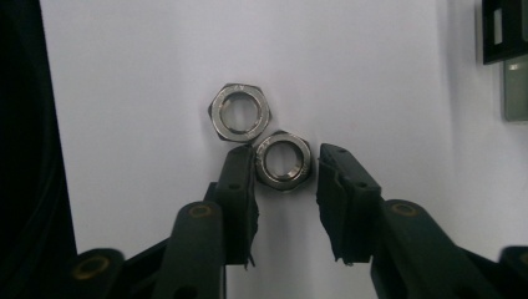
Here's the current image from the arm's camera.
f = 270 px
Measured across, the nut at (229, 133) comes to 2.1 cm.
